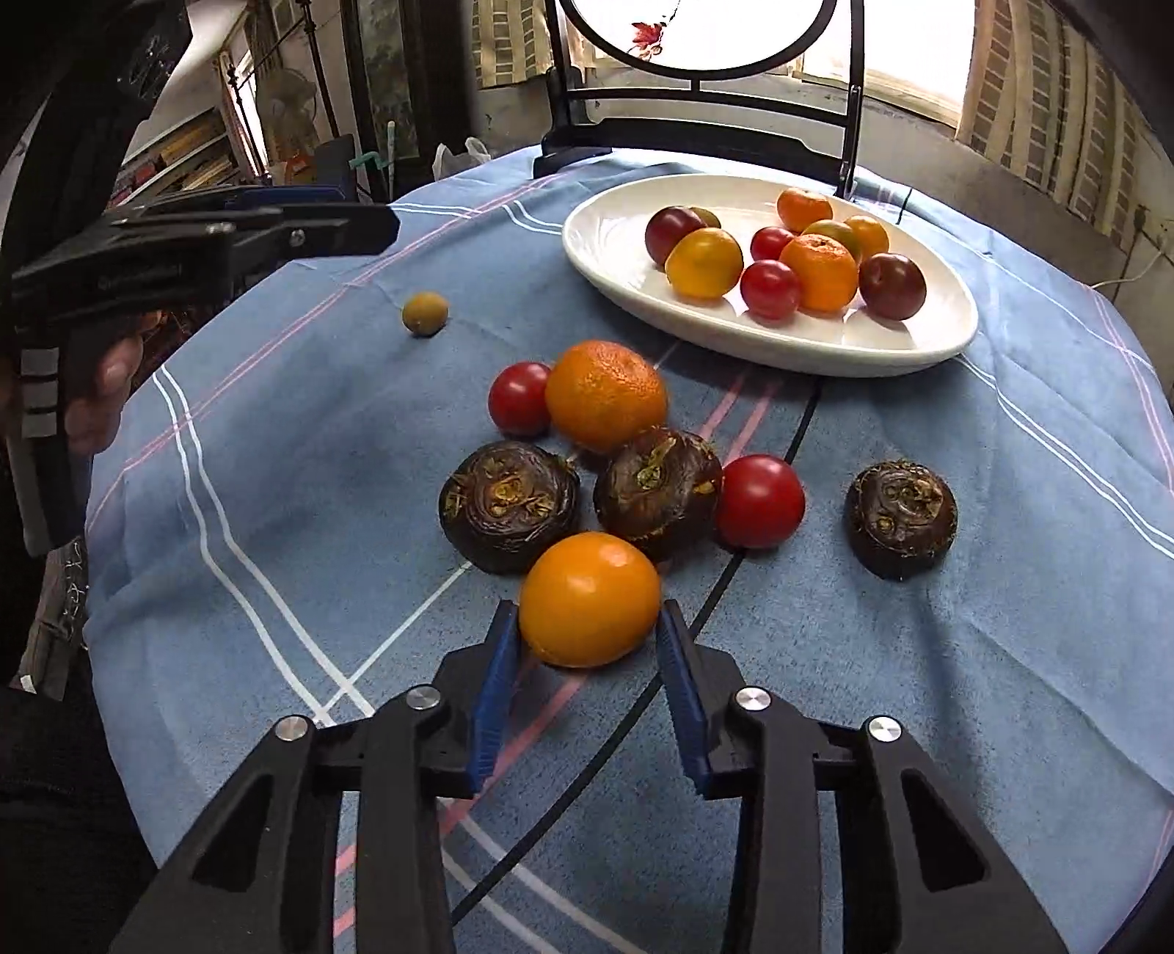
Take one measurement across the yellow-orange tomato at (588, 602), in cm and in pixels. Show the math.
Actual span ~ 3.6 cm
Opposite edges: (567, 668), (611, 535)
Span in pixels = sqrt((611 - 567)**2 + (668 - 535)**2) = 140 px
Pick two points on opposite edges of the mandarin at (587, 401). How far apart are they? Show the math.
Actual span ~ 4.0 cm
Opposite edges: (551, 421), (653, 367)
Span in pixels = sqrt((653 - 551)**2 + (421 - 367)**2) = 115 px
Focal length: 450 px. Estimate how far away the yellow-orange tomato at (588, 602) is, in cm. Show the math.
Distance from the camera = focal length * actual span / span in pixels = 450 * 3.6 / 140 = 11.6 cm
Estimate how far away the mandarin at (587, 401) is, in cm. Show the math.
Distance from the camera = focal length * actual span / span in pixels = 450 * 4.0 / 115 = 15.7 cm
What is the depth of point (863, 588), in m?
0.127
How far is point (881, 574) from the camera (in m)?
0.128
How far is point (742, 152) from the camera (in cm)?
35.0
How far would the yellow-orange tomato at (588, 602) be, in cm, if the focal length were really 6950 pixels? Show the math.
Distance from the camera = focal length * actual span / span in pixels = 6950 * 3.6 / 140 = 178.7 cm
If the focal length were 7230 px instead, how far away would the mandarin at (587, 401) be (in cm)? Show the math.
Distance from the camera = focal length * actual span / span in pixels = 7230 * 4.0 / 115 = 251.5 cm
